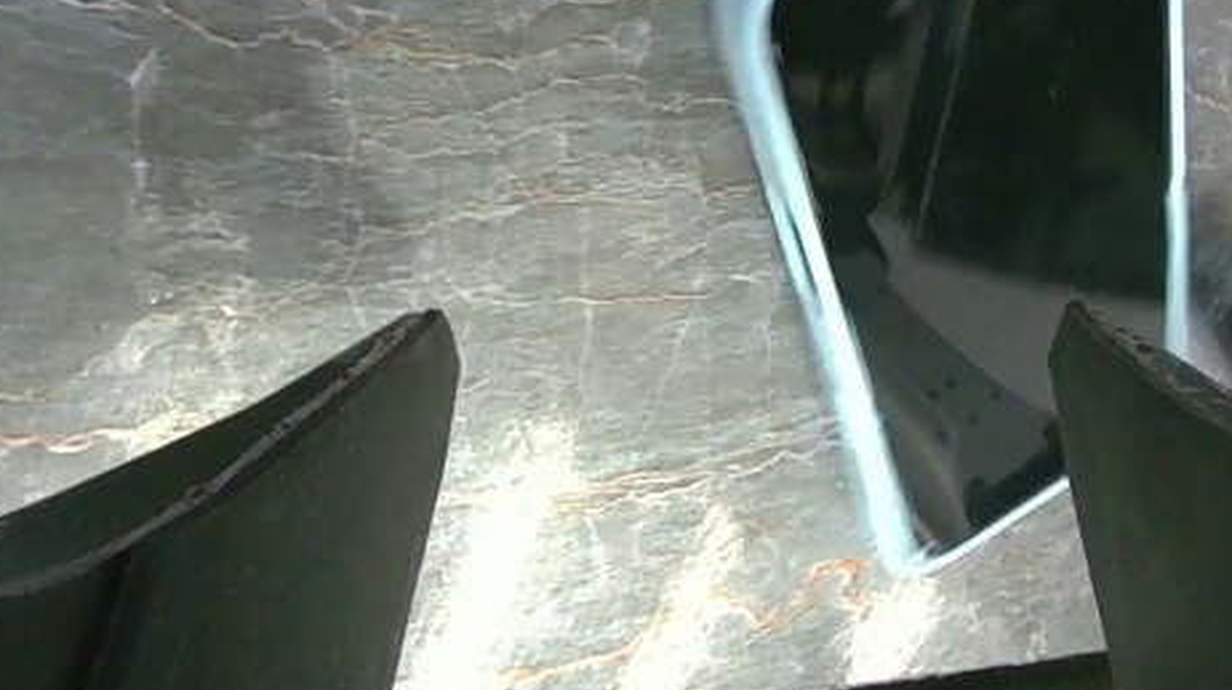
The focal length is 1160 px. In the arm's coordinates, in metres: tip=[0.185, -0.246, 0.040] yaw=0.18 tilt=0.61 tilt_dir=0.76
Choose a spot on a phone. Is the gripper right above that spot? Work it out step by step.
Phone: pixel (1006, 131)
Where the gripper would land: (644, 224)
Error right in the image ≈ 0.063 m
Error up in the image ≈ 0.003 m
Image right, in the arm's axes = (cos(yaw), sin(yaw)) = (cos(0.18), sin(0.18)) = (0.984, 0.179)
Image up, in the arm's axes = (-sin(yaw), cos(yaw)) = (-0.179, 0.984)
Move = error right * image right + error up * image up = 0.063 * (0.984, 0.179) + 0.003 * (-0.179, 0.984) = (0.061, 0.014) m
Target = tip + move = (0.185, -0.246) + (0.061, 0.014) = (0.246, -0.232) m
Distance to move = sqrt(0.061^2 + 0.014^2) = 0.063 m
Lined up (within 0.02 m)? 0.063 >= 0.02, so no
